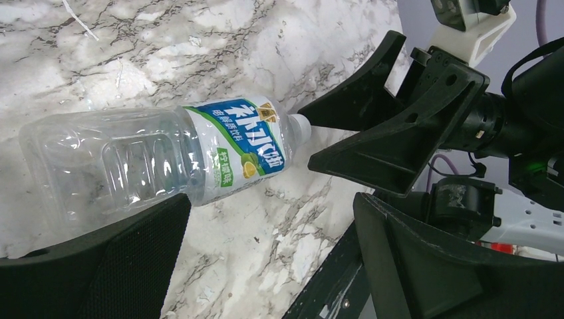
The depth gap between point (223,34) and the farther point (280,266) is 1.8 inches.
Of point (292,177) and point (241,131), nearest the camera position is point (241,131).
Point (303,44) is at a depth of 13.3 inches.
